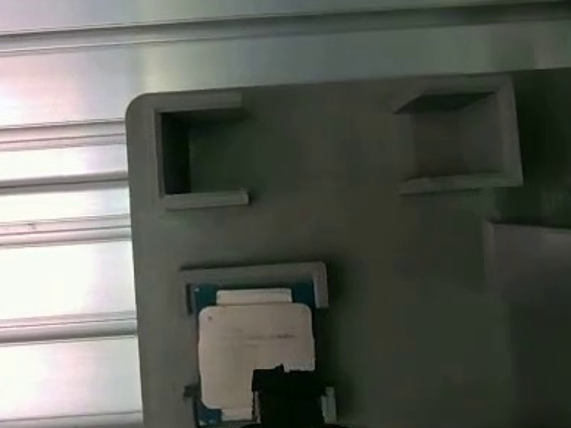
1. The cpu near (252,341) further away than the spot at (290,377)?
Yep.
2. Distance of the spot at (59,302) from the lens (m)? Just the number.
0.236
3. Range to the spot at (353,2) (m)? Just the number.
0.240
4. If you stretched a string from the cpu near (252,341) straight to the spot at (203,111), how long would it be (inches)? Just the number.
3.5
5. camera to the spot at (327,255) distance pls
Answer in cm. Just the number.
23.6
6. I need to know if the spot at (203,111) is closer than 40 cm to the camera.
Yep.
